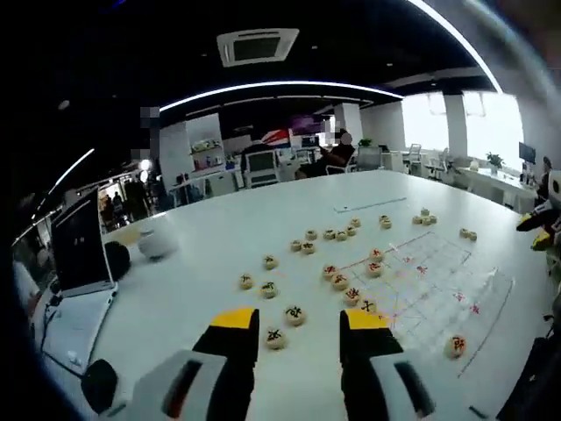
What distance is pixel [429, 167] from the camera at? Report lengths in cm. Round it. It's 322 centimetres away.
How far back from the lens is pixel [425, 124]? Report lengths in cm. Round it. The camera is 348 centimetres from pixel [425, 124].
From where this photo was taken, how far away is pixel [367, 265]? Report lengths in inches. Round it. That's 11 inches.
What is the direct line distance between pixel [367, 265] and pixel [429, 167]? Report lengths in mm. They're about 4415 millimetres apart.
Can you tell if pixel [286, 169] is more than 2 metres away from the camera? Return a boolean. true
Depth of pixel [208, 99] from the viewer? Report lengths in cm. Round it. Its depth is about 338 centimetres.
